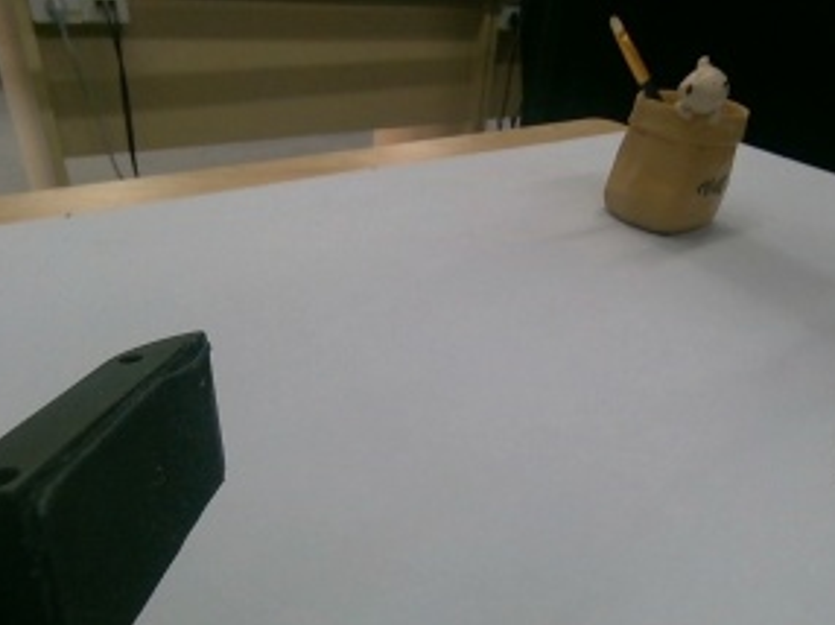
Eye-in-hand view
Edge to edge, the cup spans 0.072 m.
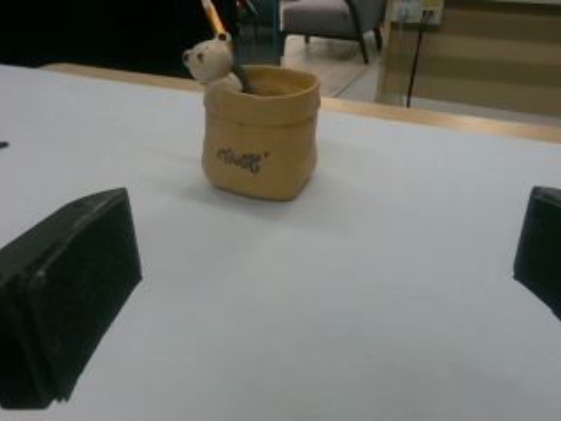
Edge to edge, the pot spans 0.074 m.
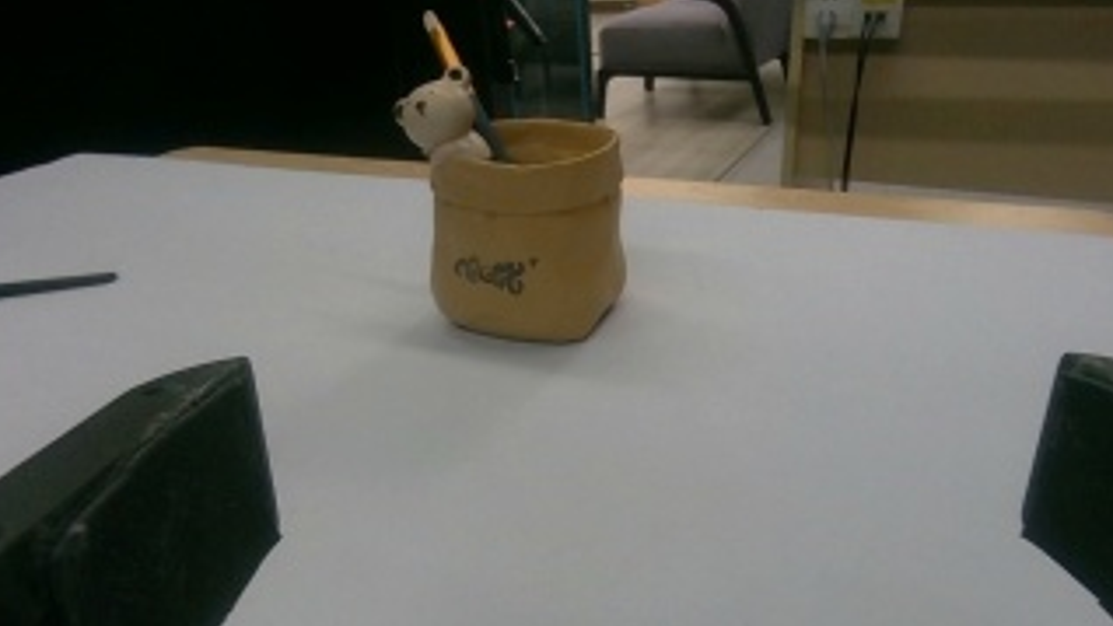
Edge to edge, the tan sack-shaped pot spans 0.075 m.
